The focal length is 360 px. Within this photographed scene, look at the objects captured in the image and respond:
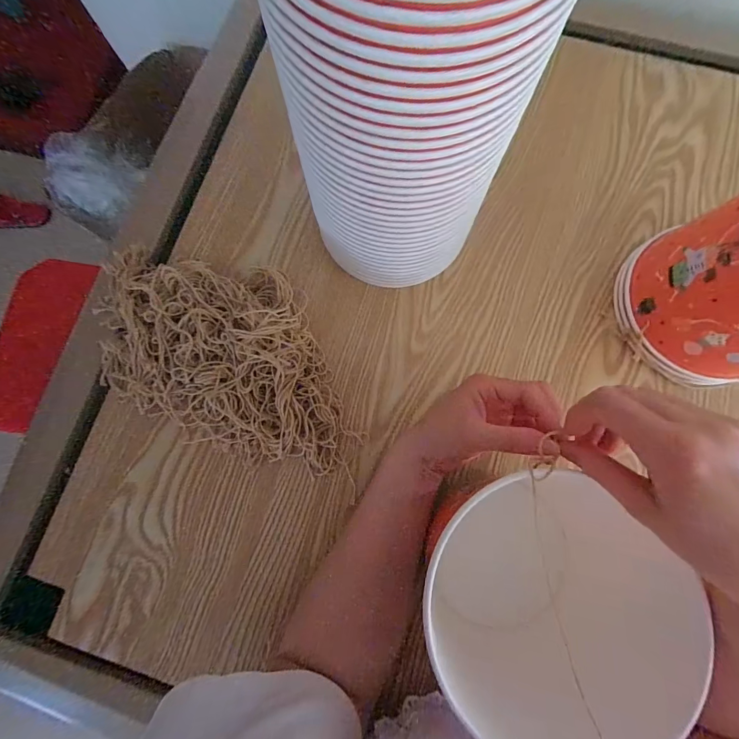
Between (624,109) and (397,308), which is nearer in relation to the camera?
(397,308)

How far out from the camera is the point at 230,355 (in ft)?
1.086

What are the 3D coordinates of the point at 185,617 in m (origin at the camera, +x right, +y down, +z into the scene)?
(-0.170, 0.229, 0.334)

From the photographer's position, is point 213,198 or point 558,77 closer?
point 213,198

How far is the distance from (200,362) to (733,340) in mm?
451

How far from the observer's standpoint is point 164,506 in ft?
1.143

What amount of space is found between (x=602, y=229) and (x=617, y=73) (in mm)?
214

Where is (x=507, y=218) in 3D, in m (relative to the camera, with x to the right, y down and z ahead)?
(0.153, -0.168, 0.399)

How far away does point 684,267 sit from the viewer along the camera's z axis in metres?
0.302

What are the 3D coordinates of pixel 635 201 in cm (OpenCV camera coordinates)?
(29.6, -18.7, 40.0)

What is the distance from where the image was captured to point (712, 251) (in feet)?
0.919

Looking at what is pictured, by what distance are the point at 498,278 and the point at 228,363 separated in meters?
0.290

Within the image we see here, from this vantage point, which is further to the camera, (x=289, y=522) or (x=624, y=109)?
(x=624, y=109)

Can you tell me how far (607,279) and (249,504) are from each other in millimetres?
434

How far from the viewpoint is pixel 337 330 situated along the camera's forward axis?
1.236ft

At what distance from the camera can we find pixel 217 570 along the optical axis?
34.1 cm

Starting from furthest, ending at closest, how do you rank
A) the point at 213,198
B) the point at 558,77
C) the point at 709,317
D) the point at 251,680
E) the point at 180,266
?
the point at 558,77 > the point at 213,198 > the point at 180,266 > the point at 709,317 > the point at 251,680

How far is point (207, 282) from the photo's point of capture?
1.158 ft

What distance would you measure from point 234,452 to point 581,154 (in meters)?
0.502

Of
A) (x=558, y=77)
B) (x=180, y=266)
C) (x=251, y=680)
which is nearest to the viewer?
(x=251, y=680)

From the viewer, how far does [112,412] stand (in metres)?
0.359

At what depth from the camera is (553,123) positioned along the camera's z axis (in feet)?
1.408

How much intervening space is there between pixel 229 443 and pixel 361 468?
0.131 meters
